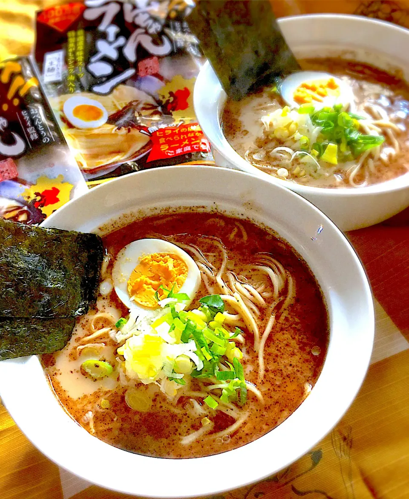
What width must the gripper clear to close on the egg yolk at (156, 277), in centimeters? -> about 3.6 centimeters
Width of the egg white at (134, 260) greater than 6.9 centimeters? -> no
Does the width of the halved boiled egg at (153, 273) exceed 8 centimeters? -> no
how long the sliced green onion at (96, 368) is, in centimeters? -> about 1.6 centimeters
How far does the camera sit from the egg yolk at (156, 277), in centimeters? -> about 34.5 centimeters
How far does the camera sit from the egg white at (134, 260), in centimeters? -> about 35.0 centimeters
